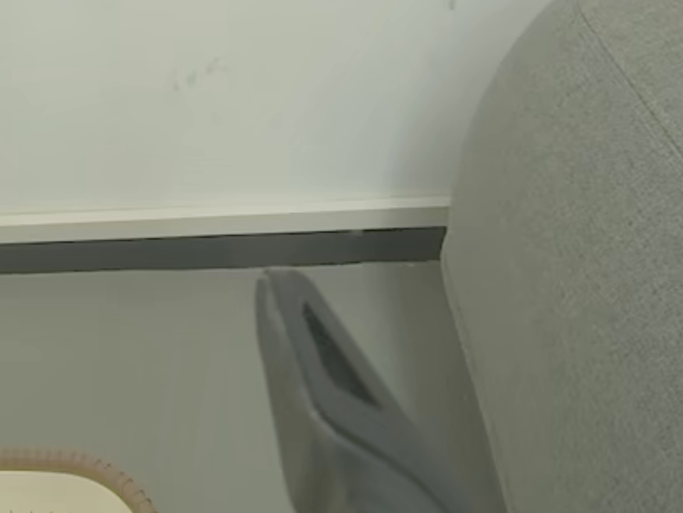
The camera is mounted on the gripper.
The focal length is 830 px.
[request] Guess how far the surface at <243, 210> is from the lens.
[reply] 74.8 cm
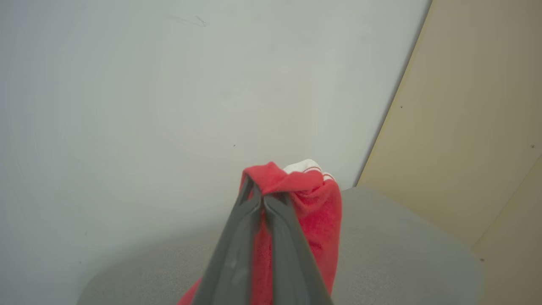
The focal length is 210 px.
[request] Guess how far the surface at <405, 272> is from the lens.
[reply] 46.5 cm
